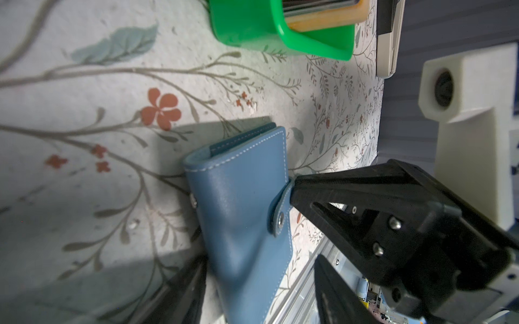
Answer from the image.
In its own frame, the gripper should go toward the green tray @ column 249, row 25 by 3 millimeters left and 100 millimeters up.
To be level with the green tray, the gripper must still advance 21 millimeters.
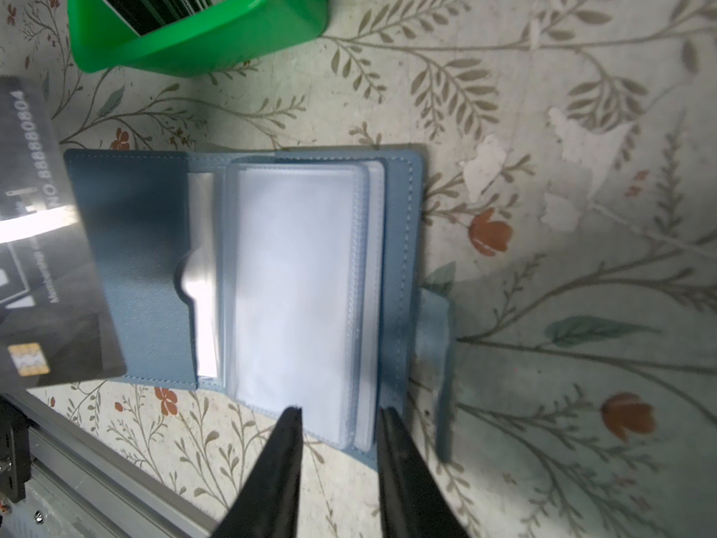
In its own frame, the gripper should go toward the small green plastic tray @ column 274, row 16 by 19 millimeters left and 99 millimeters up.
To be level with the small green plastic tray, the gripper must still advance 57 millimeters.
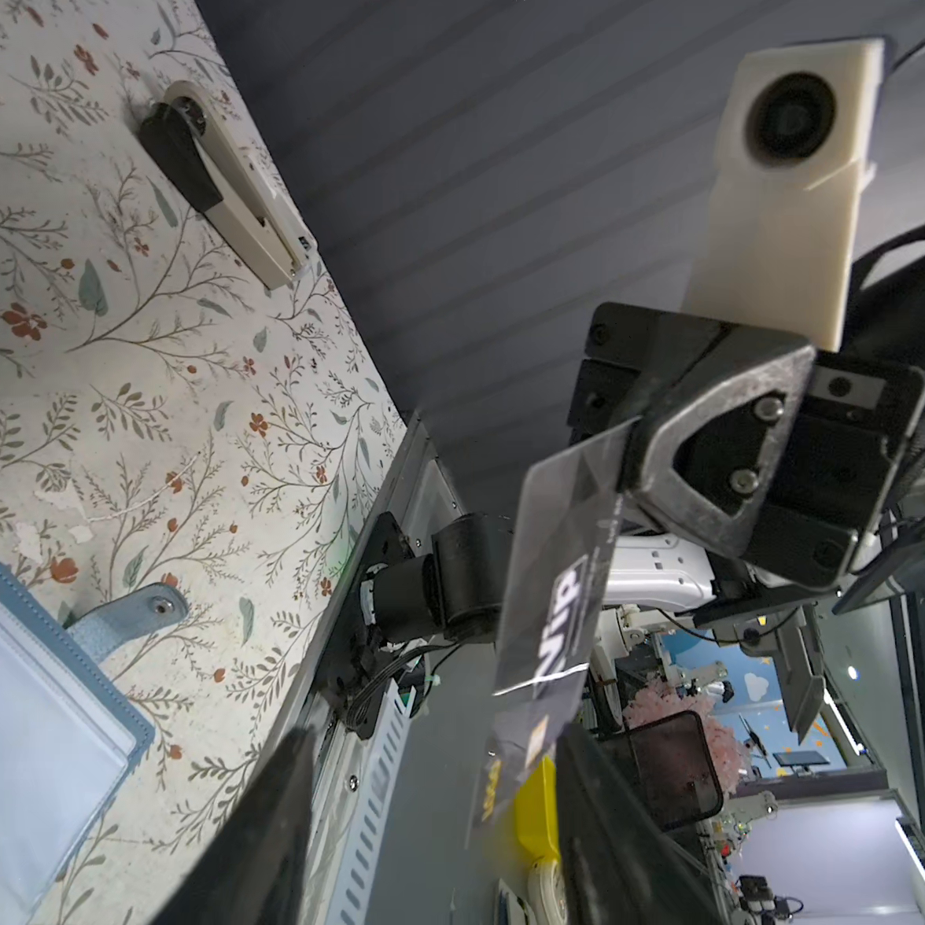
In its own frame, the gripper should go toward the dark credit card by 28 millimeters right and 34 millimeters up.
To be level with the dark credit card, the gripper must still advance 27 millimeters.
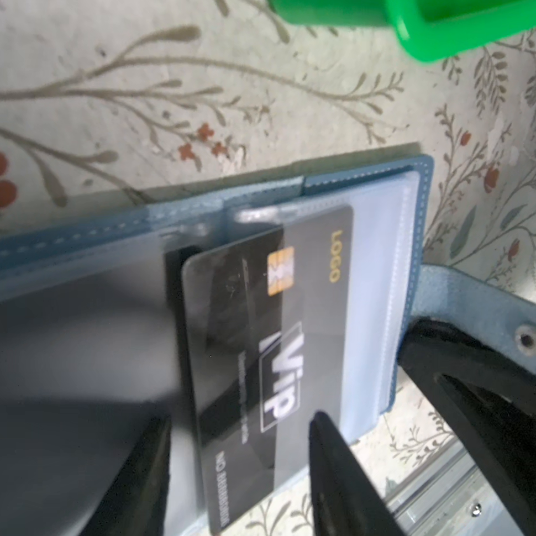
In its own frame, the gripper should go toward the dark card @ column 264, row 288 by 8 millimeters right and 30 millimeters up.
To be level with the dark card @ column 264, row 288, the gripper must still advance 18 millimeters.
